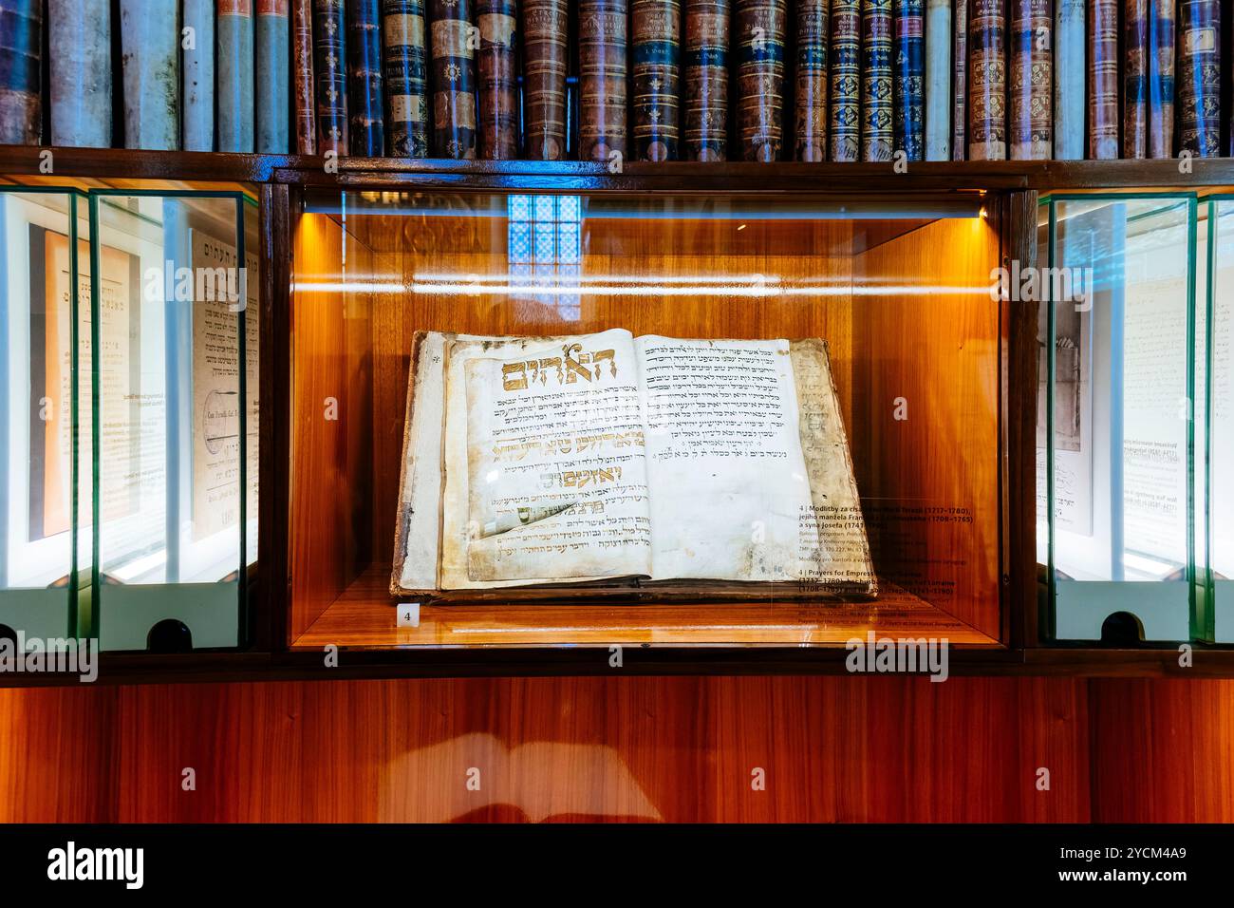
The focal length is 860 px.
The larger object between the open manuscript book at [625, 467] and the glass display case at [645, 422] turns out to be the glass display case.
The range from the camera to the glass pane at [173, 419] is 36 in.
